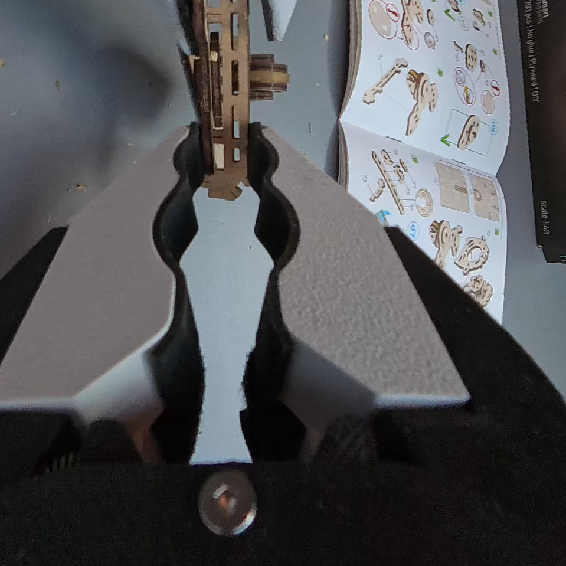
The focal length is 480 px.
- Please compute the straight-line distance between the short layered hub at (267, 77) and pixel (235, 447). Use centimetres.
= 13.9
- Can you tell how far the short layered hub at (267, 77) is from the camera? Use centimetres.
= 14.3
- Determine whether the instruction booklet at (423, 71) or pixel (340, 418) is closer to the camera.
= pixel (340, 418)
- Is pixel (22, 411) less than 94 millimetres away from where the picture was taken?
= yes
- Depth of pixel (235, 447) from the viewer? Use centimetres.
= 20.0
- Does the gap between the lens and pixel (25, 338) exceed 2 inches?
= yes
